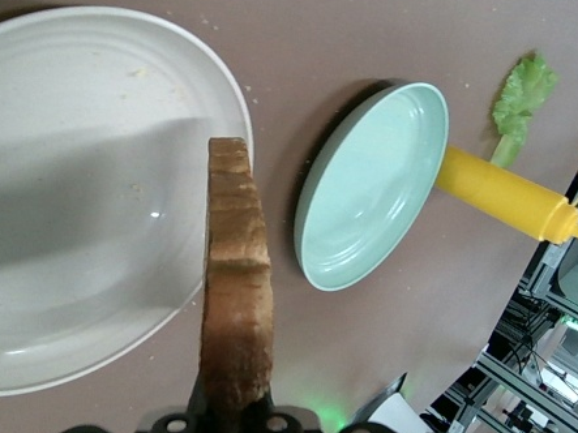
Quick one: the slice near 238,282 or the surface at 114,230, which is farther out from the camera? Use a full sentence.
When the surface at 114,230 and the slice near 238,282 are compared by camera distance, the farther is the surface at 114,230.
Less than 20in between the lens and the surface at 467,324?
nope
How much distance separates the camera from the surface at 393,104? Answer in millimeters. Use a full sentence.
The depth of the surface at 393,104 is 426mm.
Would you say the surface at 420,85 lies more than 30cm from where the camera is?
yep
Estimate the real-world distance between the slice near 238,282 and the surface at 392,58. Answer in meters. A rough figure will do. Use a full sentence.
The vector from the slice near 238,282 to the surface at 392,58 has a length of 0.33m.
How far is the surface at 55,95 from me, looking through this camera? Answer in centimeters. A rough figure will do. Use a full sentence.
The surface at 55,95 lies at roughly 22cm from the camera.
